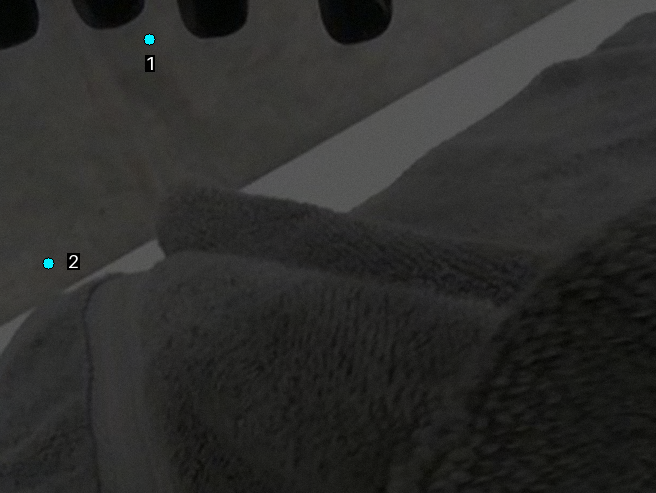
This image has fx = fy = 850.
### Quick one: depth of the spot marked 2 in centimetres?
Measured from the camera, the spot marked 2 is 63.4 centimeters away.

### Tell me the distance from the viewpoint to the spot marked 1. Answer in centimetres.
Looking through the camera, the spot marked 1 is about 66.1 centimeters away.

